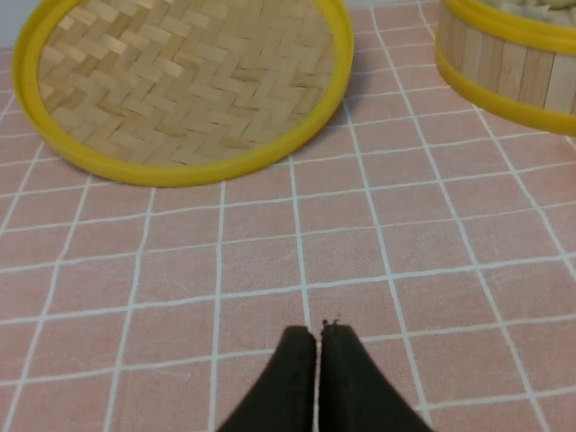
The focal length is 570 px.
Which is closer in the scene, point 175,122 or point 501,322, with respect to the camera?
point 501,322

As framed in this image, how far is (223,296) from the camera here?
0.314 meters

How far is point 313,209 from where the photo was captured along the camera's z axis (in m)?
0.362

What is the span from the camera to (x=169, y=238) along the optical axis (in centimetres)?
35.4

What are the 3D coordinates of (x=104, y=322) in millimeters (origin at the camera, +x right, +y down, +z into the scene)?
(-98, 57, 309)

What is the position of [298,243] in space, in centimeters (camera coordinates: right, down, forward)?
(0.6, 1.6, 33.9)

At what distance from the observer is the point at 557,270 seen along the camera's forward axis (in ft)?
0.995

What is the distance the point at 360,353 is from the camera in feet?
0.329

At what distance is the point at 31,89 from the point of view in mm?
441

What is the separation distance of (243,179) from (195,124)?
0.241ft

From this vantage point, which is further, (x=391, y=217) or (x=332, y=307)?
(x=391, y=217)

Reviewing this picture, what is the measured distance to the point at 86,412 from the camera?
26.9 cm

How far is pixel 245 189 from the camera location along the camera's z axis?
1.262 feet

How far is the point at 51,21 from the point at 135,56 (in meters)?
0.073

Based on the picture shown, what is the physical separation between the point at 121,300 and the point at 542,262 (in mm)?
233

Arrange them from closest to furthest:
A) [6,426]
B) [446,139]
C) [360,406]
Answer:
[360,406]
[6,426]
[446,139]

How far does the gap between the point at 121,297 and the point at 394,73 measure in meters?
0.296

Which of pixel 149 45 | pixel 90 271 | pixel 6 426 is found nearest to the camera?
pixel 6 426

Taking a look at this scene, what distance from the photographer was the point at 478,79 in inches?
16.51

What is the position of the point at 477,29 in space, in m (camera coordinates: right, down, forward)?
(0.133, -0.131, 0.401)

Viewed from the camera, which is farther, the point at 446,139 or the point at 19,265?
the point at 446,139

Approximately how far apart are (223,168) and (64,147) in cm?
11.2

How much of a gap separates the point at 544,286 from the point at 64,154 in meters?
0.320
